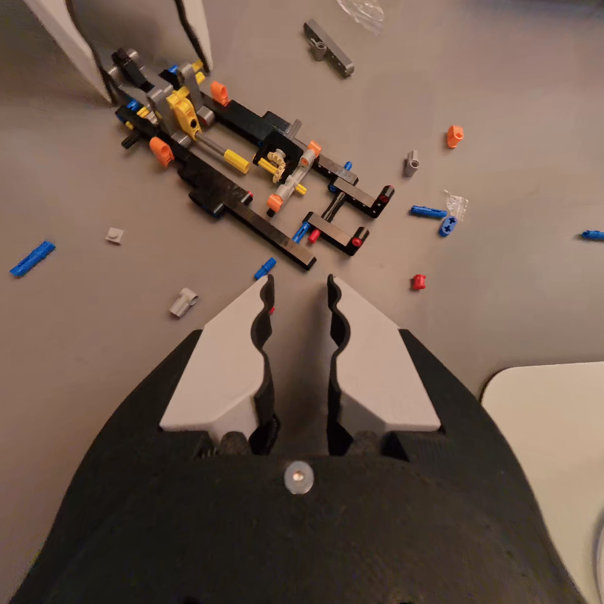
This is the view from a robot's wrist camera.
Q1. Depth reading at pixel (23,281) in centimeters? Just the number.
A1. 14.1

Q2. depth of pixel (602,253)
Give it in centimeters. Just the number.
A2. 18.4

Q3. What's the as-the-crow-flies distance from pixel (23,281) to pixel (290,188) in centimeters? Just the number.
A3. 16.2

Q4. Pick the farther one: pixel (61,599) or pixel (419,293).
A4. pixel (419,293)

